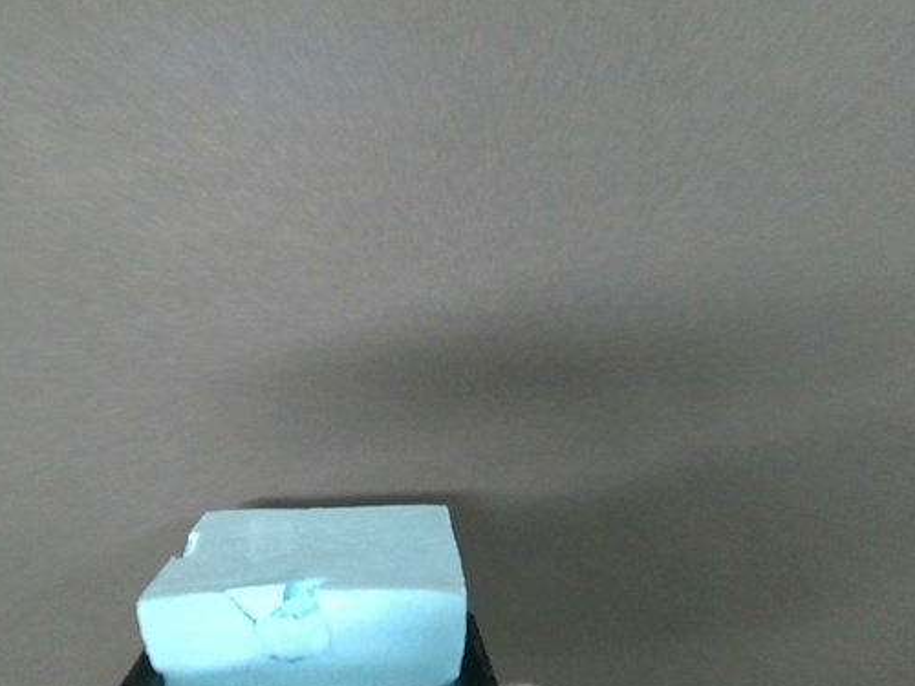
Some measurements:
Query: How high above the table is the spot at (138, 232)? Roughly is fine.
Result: 0 millimetres
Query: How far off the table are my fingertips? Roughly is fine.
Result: 45 millimetres
